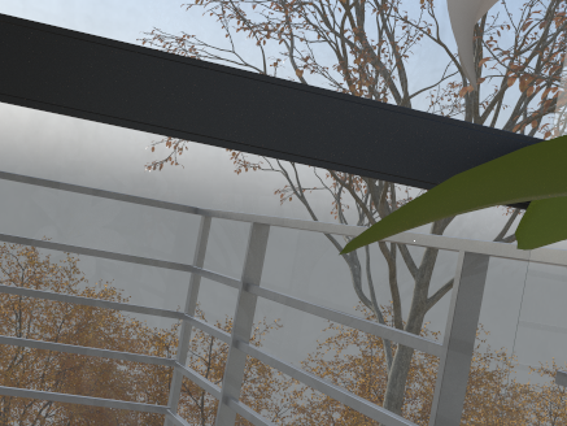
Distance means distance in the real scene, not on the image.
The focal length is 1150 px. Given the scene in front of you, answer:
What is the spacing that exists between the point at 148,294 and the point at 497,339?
1268 mm

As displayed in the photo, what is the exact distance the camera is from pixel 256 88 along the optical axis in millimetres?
1350

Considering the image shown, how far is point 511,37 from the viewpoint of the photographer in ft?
13.9

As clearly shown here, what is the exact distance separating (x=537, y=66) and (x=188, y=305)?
1693 centimetres

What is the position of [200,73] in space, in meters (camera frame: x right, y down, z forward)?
(-0.10, -0.16, 1.33)

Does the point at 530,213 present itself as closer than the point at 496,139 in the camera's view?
Yes

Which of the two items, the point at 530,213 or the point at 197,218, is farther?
the point at 197,218

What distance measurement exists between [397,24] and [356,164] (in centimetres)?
288

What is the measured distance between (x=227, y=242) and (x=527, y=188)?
3617mm

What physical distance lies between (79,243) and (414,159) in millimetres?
2523

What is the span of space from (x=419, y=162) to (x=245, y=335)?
5.76 meters

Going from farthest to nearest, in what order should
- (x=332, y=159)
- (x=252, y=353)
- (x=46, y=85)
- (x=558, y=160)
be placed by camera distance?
1. (x=252, y=353)
2. (x=332, y=159)
3. (x=46, y=85)
4. (x=558, y=160)

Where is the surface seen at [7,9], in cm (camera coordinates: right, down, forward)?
(-85, -63, 360)

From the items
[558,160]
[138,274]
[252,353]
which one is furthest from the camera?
[252,353]

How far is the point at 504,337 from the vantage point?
4138 millimetres

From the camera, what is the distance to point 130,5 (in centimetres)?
387

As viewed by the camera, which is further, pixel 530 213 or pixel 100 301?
pixel 100 301

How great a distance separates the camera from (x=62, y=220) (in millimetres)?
3672

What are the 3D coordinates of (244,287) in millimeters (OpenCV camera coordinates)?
(-241, 464, 7153)

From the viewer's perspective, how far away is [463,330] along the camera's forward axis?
21.9 feet

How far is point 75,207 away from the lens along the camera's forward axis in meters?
3.73

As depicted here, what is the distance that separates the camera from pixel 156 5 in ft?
12.7

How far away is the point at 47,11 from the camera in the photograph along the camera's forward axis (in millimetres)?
3724
